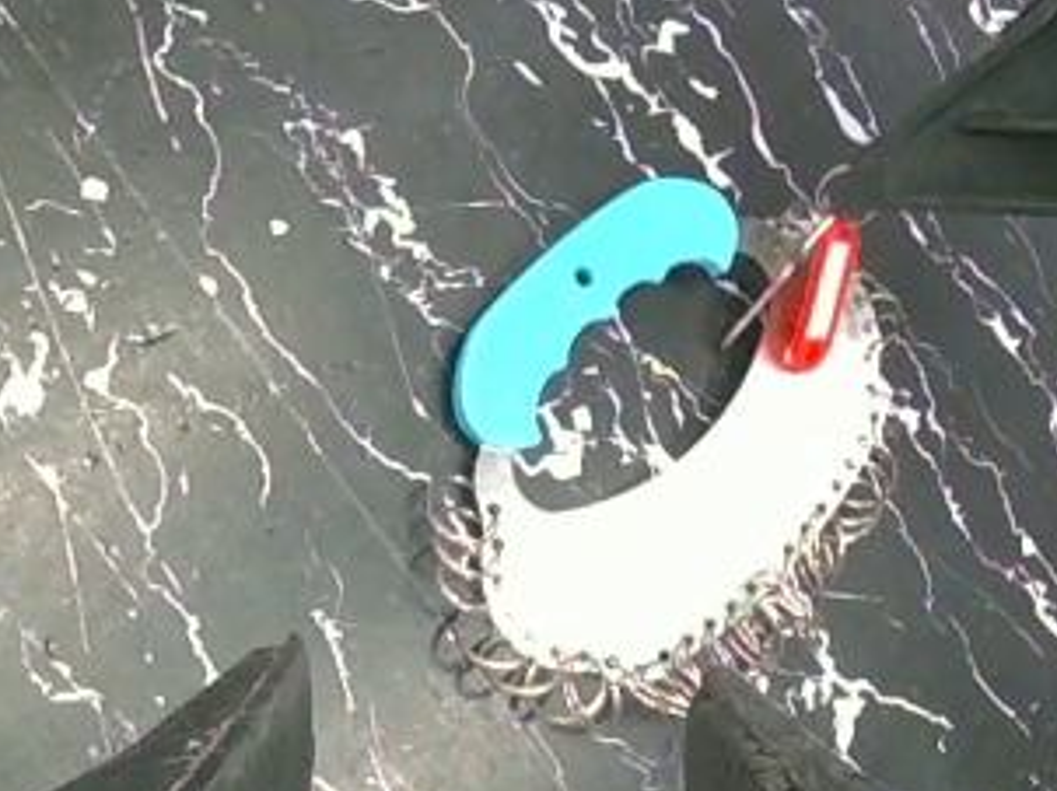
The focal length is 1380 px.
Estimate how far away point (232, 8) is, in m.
0.371
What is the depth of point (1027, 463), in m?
0.502
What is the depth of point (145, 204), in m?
0.348
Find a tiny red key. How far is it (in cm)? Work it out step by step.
Position in the image: (813, 299)
Edge pixels: (781, 370), (842, 218)
Span in pixels = sqrt((842 - 781)^2 + (370 - 218)^2) = 164 px
Real span ≈ 5.0 cm
Depth = focal length * real span / span in pixels = 1380 * 5.0 / 164 = 42.1 cm
